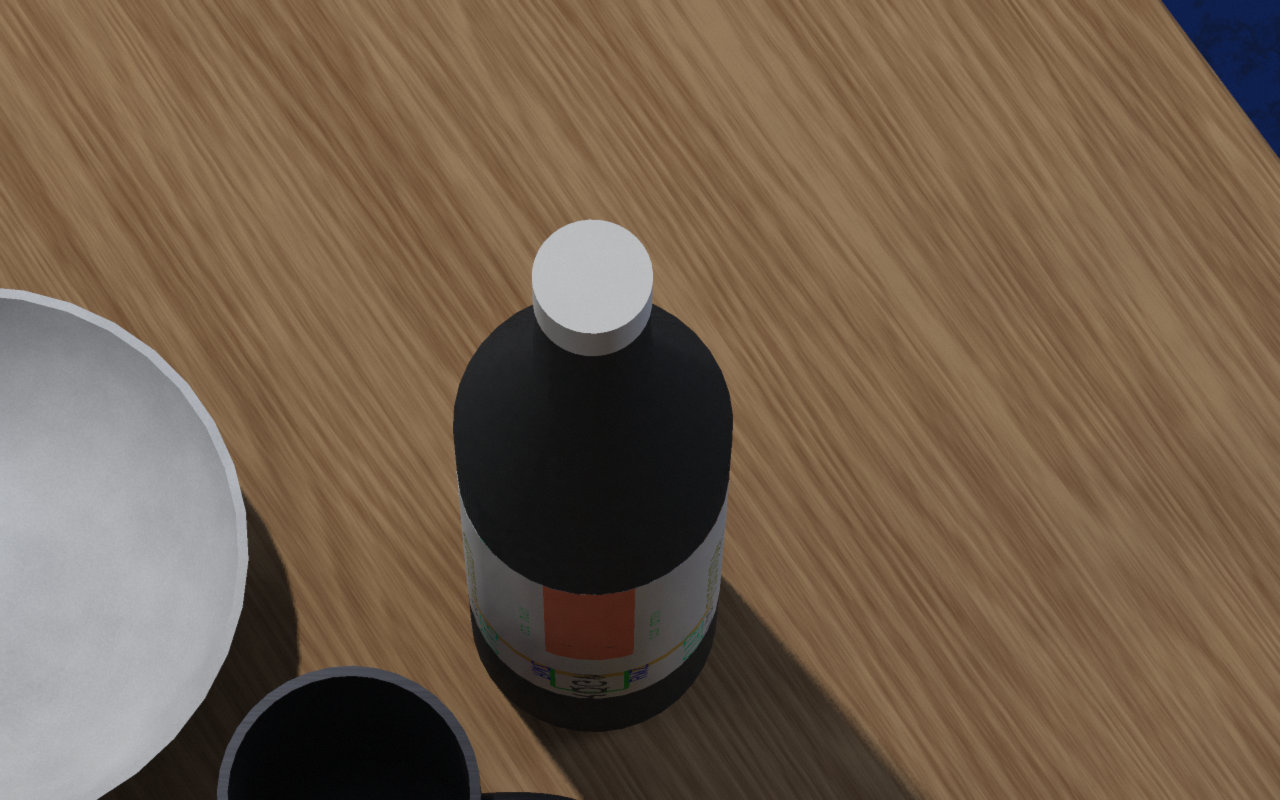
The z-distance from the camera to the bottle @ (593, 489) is 1.2 metres.
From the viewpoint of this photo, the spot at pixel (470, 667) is 1.4 metres away.
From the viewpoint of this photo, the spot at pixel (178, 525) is 1.4 metres away.
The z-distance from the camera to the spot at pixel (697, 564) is 1.3 metres.
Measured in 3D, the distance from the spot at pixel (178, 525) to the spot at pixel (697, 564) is 0.2 metres.
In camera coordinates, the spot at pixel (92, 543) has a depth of 1.4 metres.
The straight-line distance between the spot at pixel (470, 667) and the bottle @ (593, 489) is 0.2 metres.
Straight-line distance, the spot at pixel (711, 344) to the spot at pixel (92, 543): 0.2 metres.
